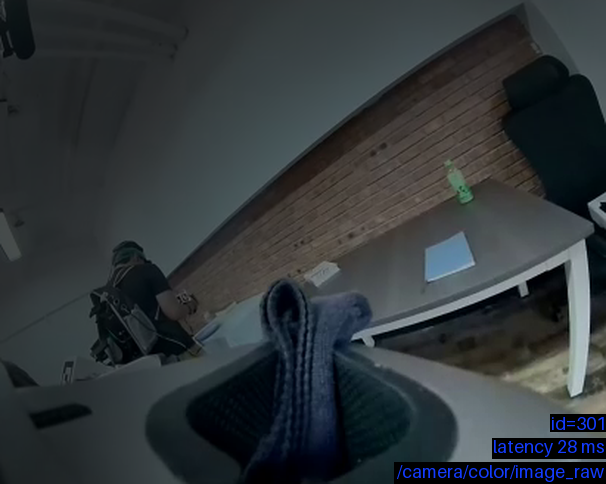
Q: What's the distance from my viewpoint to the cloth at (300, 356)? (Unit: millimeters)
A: roughly 92 mm
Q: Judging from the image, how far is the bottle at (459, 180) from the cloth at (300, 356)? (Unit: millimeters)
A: roughly 1081 mm
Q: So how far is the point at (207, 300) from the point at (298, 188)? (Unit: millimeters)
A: roughly 1589 mm
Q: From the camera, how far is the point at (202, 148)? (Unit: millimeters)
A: roughly 1380 mm
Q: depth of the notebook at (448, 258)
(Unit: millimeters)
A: roughly 599 mm
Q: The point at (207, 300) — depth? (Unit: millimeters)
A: roughly 2179 mm
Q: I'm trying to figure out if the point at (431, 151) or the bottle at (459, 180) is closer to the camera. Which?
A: the bottle at (459, 180)
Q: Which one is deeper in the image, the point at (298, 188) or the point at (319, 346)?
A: the point at (298, 188)
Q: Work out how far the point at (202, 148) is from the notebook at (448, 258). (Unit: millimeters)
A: roughly 1553 mm
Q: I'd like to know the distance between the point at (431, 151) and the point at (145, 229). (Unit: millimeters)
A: roughly 2540 mm
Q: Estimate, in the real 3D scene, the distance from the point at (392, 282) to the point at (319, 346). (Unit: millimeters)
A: roughly 697 mm
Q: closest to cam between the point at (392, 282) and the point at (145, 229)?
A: the point at (392, 282)
